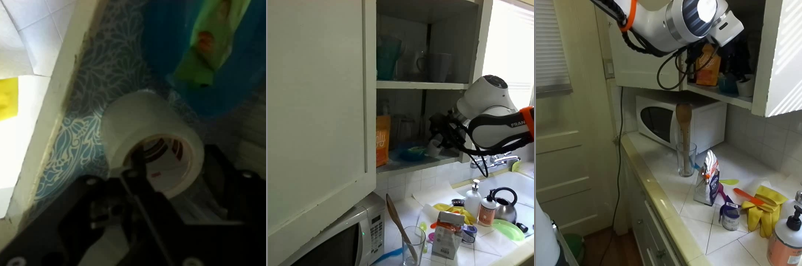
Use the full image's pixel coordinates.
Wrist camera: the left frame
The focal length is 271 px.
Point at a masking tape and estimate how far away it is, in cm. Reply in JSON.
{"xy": [128, 115], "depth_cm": 17.2}
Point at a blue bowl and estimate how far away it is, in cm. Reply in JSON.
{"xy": [162, 48], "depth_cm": 16.2}
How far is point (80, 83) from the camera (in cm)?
16.4
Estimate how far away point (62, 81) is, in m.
0.163
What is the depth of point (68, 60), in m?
0.160
